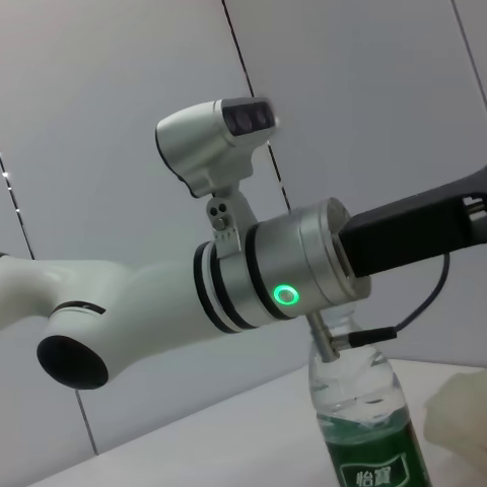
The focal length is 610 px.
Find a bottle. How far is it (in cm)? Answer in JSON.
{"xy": [356, 391], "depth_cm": 40.0}
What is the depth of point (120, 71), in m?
0.930
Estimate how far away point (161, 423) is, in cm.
89.1
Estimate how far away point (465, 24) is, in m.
0.600
